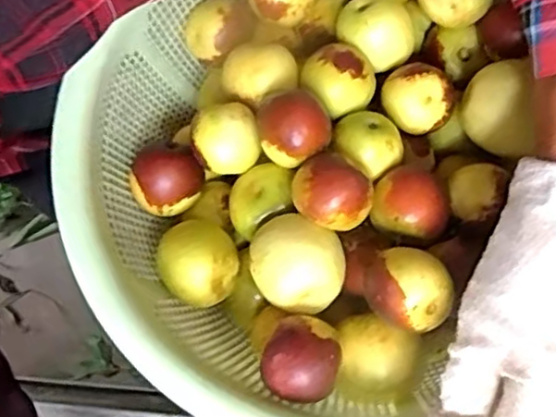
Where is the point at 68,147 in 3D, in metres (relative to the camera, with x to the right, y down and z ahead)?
(-0.101, -0.031, 0.316)

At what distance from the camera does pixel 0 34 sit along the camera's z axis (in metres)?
0.258

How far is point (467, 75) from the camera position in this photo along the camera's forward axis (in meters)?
0.375

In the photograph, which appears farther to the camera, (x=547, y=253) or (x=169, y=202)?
(x=169, y=202)

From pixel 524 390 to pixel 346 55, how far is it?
19.0cm

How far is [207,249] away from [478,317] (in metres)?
0.138

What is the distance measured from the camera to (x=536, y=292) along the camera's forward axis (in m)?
0.239

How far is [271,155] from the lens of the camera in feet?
1.080

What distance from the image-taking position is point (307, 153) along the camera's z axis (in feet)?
1.038

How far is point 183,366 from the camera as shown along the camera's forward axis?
0.289 m

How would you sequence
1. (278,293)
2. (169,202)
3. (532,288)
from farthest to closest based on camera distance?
(169,202) > (278,293) > (532,288)

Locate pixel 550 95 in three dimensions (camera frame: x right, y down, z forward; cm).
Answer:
(11.8, -4.9, 26.1)

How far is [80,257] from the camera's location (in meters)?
0.301

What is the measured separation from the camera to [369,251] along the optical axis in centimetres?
32.6

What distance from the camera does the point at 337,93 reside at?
1.102ft

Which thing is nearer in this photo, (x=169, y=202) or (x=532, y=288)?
(x=532, y=288)

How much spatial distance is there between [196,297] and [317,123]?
0.107 metres

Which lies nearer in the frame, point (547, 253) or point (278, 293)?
point (547, 253)

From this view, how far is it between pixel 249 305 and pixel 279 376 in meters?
0.077

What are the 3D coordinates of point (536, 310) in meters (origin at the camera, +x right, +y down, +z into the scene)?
(0.099, 0.039, 0.237)

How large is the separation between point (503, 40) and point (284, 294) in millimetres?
191

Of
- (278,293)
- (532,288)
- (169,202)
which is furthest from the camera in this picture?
(169,202)

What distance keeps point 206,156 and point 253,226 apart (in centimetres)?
4.4
